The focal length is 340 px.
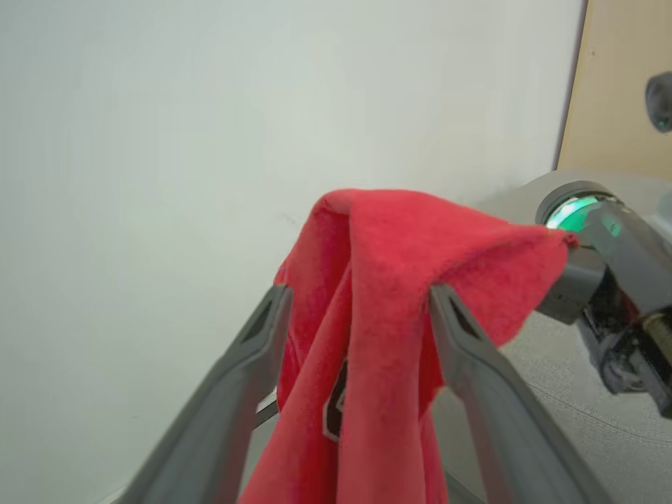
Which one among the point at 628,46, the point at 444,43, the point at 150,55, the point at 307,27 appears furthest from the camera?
the point at 628,46

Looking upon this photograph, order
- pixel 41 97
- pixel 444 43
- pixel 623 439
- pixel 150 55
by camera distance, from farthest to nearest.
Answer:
pixel 444 43 > pixel 150 55 > pixel 41 97 > pixel 623 439

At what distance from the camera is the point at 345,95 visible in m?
0.658

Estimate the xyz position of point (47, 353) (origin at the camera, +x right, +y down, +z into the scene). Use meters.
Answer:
(-0.386, 0.136, 0.455)

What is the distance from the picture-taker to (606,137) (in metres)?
1.193

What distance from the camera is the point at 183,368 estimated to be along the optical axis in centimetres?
58.8

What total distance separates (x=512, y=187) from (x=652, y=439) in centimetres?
107.4

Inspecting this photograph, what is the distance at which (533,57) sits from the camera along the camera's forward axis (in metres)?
1.086

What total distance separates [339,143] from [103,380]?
566 mm

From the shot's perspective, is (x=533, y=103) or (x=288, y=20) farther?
(x=533, y=103)

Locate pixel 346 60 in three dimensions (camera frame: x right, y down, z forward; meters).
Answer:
(0.021, -0.353, 0.639)

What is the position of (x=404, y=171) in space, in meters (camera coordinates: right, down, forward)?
(0.168, -0.196, 0.829)

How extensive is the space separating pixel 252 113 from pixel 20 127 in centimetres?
28.9

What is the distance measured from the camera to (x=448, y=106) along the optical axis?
0.866 meters

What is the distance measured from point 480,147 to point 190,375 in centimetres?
97.1

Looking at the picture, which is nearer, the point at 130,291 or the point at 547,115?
the point at 130,291

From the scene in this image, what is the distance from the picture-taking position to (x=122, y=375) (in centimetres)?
52.5

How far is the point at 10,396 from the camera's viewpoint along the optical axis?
1.431ft

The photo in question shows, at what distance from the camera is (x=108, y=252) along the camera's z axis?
0.475 metres

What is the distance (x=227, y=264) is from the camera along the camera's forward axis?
1.947 ft

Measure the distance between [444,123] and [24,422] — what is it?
39.17 inches

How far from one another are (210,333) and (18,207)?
319 millimetres

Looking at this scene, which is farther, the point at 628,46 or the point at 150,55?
the point at 628,46
